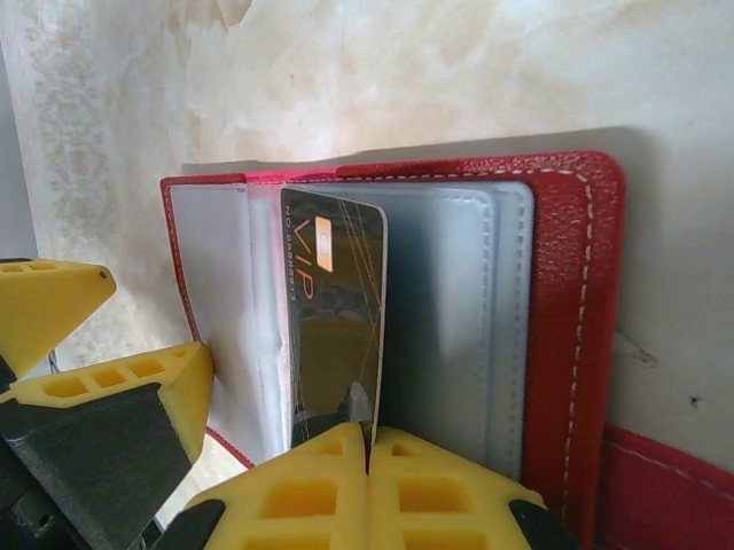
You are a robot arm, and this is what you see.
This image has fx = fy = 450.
**Question:** How far does the camera sit from the card holder at x=562, y=287?
**Answer:** approximately 6.8 cm

**Question:** At what distance from the camera does point x=660, y=243 appear?
**Answer:** approximately 6.1 cm

**Question:** what depth is point x=588, y=100 at
**Answer:** approximately 6.4 cm

**Question:** Checking: how far is point x=504, y=110 from my camera right now?
**Answer:** approximately 7.4 cm

**Question:** What's the camera's distance to point x=267, y=452?
**Answer:** approximately 14.8 cm

